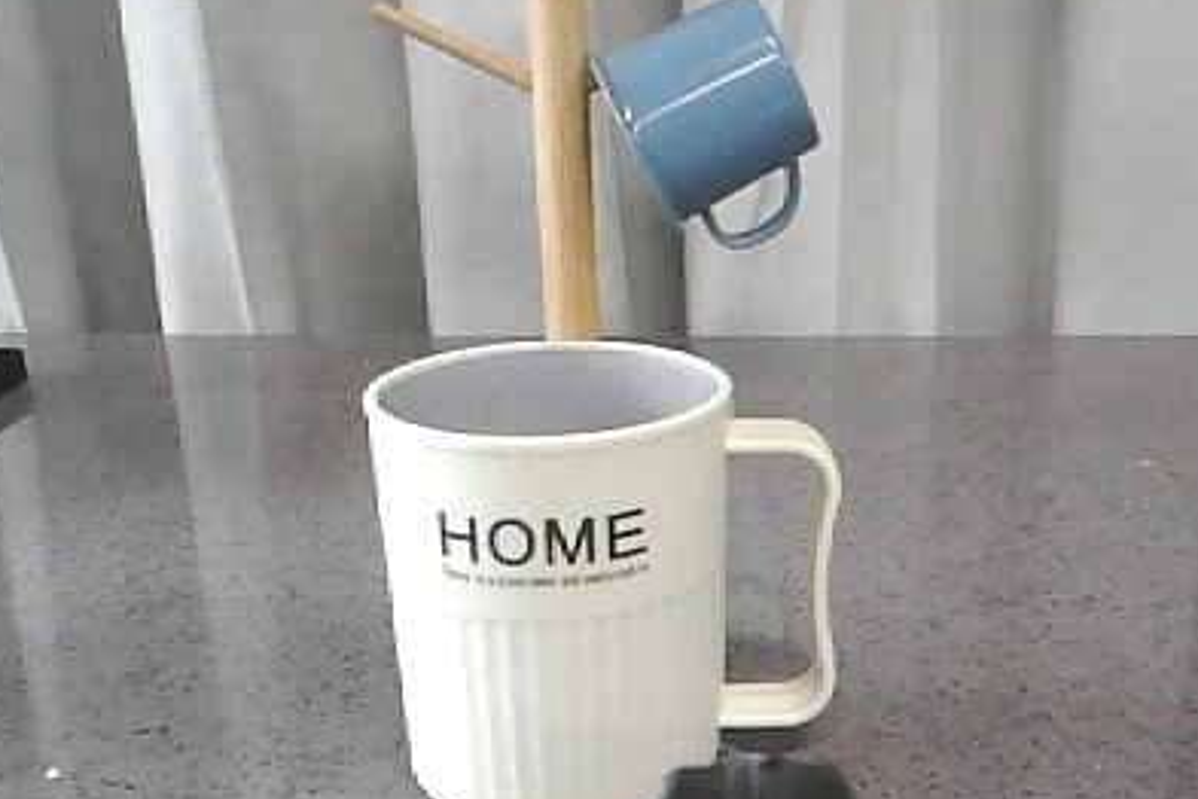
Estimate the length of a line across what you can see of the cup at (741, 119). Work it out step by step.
Actual span ≈ 6.7 cm
Endpoints: (644, 168), (802, 89)
Apparent span = sqrt((802 - 644)^2 + (168 - 89)^2) = 177 px
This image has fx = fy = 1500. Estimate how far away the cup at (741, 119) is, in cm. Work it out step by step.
Distance = focal length * actual span / apparent span = 1500 * 6.7 / 177 = 56.8 cm
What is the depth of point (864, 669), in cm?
42.2
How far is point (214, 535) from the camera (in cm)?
51.3
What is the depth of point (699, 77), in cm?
55.7
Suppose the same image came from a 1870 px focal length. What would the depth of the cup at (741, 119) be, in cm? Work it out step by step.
Distance = focal length * actual span / apparent span = 1870 * 6.7 / 177 = 70.8 cm
